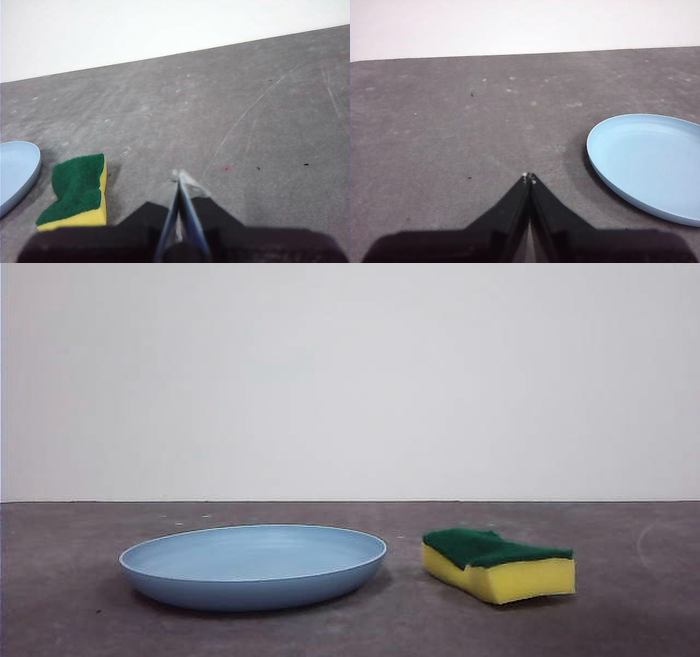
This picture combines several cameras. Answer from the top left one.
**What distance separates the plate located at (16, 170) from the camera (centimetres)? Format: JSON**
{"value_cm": 38.1}

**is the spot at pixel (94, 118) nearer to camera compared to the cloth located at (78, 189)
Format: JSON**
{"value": false}

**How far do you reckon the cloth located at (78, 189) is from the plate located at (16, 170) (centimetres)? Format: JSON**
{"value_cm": 17.0}

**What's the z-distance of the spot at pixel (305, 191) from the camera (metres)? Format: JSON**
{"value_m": 0.257}

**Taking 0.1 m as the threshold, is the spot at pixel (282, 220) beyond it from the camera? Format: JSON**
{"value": true}

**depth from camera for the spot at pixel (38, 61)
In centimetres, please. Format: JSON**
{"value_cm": 82.2}

